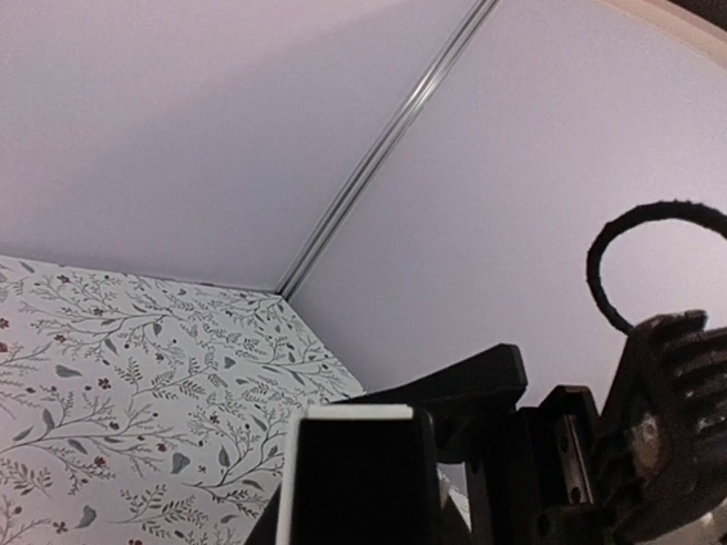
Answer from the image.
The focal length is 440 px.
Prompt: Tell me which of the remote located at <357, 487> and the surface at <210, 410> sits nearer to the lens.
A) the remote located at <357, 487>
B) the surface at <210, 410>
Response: A

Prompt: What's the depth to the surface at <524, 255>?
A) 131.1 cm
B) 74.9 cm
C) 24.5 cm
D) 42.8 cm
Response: B

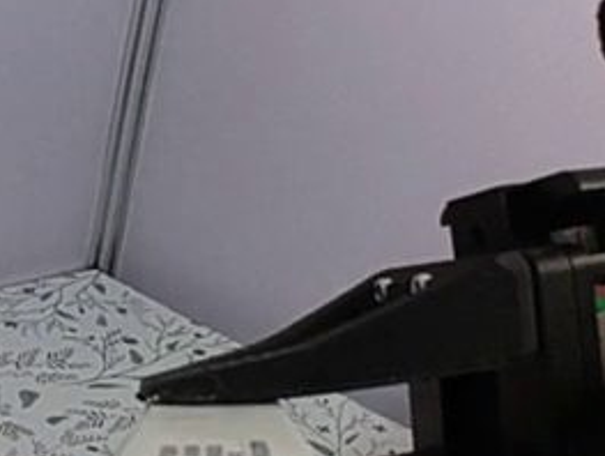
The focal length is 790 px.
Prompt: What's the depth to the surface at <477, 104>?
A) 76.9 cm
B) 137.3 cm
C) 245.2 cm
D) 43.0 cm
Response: A

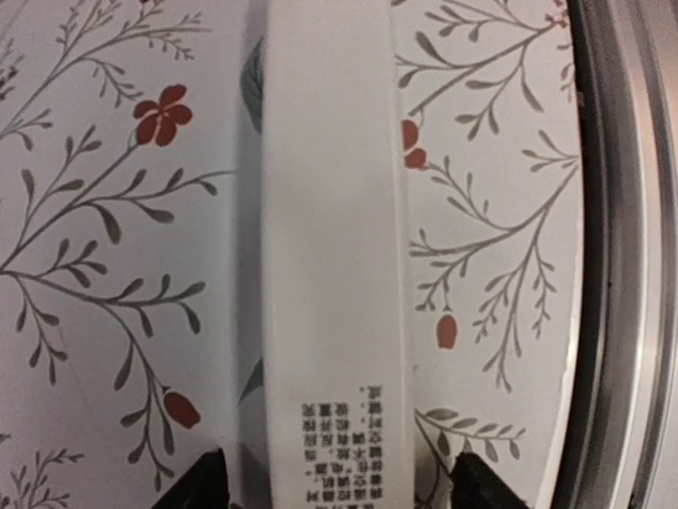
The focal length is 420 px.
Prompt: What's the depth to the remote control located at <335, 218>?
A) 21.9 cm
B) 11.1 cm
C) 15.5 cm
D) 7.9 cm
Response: D

